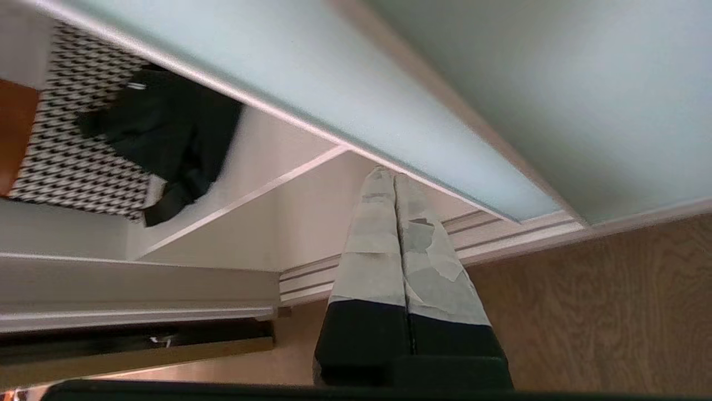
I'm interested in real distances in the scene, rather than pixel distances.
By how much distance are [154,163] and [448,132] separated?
597 millimetres

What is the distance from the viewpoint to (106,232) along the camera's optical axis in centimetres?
82.6

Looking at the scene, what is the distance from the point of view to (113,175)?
2.532 feet

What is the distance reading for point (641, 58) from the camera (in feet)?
0.72

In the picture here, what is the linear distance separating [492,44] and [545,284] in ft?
2.40

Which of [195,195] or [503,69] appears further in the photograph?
[195,195]

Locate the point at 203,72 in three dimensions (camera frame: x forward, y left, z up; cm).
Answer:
(22.1, 9.6, 7.9)

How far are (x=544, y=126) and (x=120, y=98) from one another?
0.76 m

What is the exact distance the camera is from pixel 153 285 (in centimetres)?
88.4

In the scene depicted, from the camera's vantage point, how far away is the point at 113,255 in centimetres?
82.5

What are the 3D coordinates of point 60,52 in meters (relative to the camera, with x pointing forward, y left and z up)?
(0.715, 0.601, 0.299)

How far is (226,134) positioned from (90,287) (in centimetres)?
51.5

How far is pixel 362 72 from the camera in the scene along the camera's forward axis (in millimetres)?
236

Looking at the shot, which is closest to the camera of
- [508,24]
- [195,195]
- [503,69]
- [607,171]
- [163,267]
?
[508,24]

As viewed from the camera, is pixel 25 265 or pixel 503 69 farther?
pixel 25 265

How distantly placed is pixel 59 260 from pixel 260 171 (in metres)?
0.55

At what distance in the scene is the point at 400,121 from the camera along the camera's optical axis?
30.4cm

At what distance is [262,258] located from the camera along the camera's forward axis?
114.7 cm

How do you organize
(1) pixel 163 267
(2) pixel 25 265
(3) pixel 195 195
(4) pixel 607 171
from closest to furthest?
(4) pixel 607 171 < (3) pixel 195 195 < (2) pixel 25 265 < (1) pixel 163 267

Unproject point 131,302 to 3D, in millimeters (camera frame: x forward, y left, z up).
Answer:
(838, 537, -236)

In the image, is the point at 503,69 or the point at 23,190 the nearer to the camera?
the point at 503,69

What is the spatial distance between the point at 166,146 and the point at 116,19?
50.5 cm

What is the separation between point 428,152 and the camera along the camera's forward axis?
372mm
